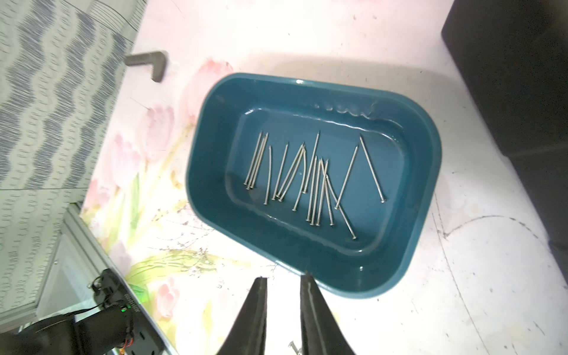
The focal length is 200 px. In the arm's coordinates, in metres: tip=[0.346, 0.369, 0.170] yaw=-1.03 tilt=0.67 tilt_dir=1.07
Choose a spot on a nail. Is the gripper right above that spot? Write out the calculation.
Nail: pixel (383, 200)
Where the gripper would land: (330, 233)
Offset right in the picture ≈ 0.057 m
Offset up in the picture ≈ 0.037 m
Picture right, in the arm's axes = (cos(yaw), sin(yaw)) = (cos(-1.03), sin(-1.03)) = (0.515, -0.857)
Picture up, in the arm's axes = (-sin(yaw), cos(yaw)) = (0.857, 0.515)
Move = offset right · picture right + offset up · picture up = 0.057 · (0.515, -0.857) + 0.037 · (0.857, 0.515) = (0.061, -0.030) m
Target = tip + move = (0.346, 0.369) + (0.061, -0.030) = (0.407, 0.339) m
Length of the move = √(0.061² + (-0.030)²) = 0.068 m
Lined up (within 0.02 m)? 0.068 ≥ 0.02, so no
